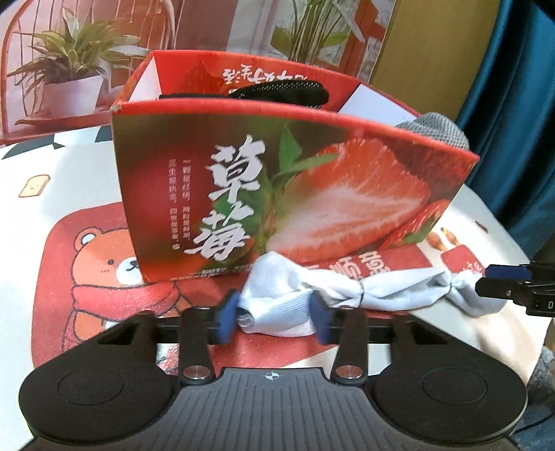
Work out how far the surface at [419, 410] is from the camera's viewpoint. [centimeters] Number only. 4.0
What's the z-distance of the surface at [342, 57] from the camera? [centimeters] Number only. 52.0
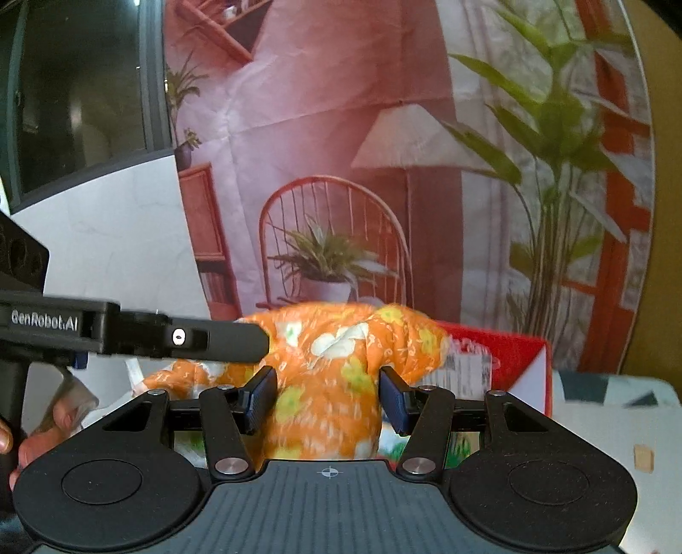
Work out how far the surface at [323, 266] is from the camera's viewpoint. [centimeters] Number only. 76.8
What's the z-distance of the surface at [224, 73] from the camera? [centimeters] Number only. 66.6
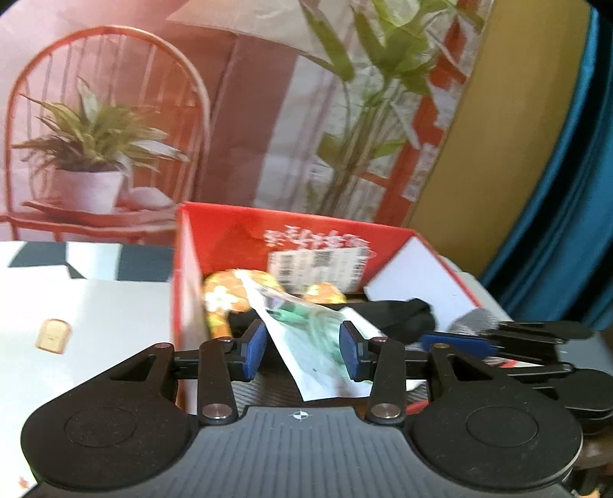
Work out how far the surface at [200, 269] is from the camera's viewpoint. [centimeters] Number only. 31.1
What's the z-distance of the surface at [197, 80] from the camera? [centimeters] Number only. 36.8
